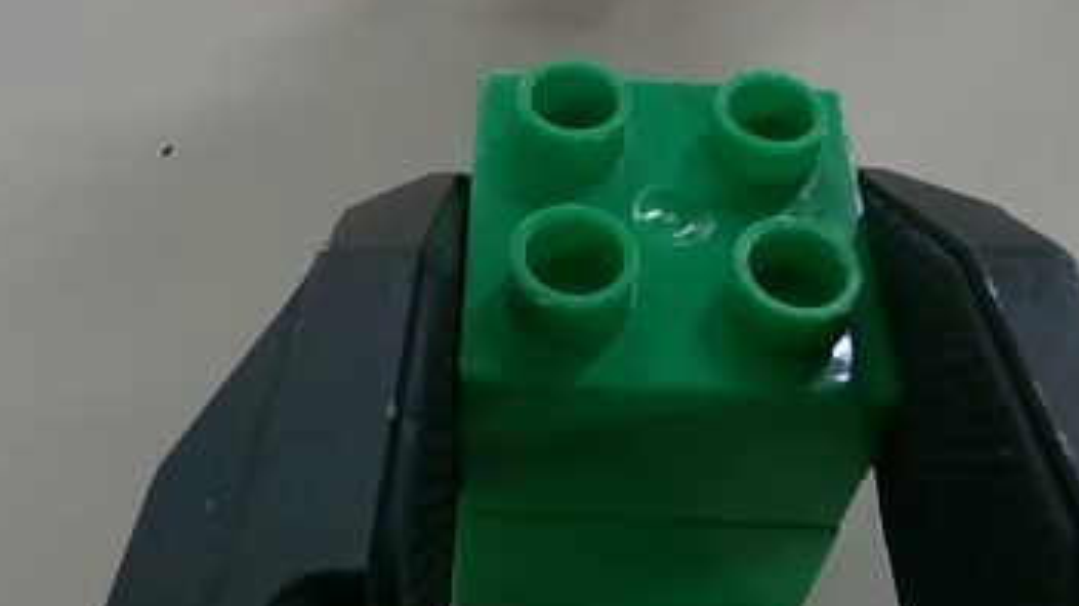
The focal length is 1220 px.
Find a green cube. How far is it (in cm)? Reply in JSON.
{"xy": [659, 336], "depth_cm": 8.7}
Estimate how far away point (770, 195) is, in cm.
9.7
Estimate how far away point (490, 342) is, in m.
0.086
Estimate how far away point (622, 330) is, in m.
0.087
